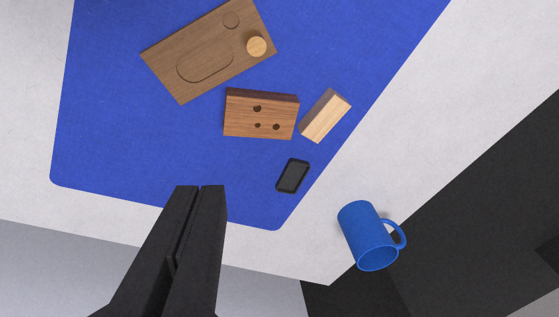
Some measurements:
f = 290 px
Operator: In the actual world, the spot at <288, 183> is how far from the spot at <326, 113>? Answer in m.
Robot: 0.16 meters
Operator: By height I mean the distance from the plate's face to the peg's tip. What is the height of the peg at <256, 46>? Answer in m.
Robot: 0.03 meters
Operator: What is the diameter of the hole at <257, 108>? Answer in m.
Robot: 0.01 meters
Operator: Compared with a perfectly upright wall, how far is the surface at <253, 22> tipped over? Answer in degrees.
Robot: 90°
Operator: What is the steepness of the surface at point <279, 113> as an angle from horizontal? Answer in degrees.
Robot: 0°
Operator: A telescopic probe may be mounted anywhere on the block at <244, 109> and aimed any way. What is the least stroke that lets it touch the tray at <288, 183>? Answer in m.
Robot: 0.05 meters
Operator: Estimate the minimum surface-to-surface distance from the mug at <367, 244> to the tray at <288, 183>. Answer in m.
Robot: 0.12 meters
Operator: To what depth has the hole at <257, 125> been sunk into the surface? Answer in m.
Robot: 0.01 meters
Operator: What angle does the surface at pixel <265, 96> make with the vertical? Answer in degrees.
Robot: 0°
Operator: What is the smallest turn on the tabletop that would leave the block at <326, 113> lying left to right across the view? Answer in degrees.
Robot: 53°
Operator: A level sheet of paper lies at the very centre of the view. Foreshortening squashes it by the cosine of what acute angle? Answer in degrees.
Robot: 39°
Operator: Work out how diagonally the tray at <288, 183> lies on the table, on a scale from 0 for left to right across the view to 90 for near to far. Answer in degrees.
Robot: 67°
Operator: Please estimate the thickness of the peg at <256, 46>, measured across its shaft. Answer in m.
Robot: 0.02 meters
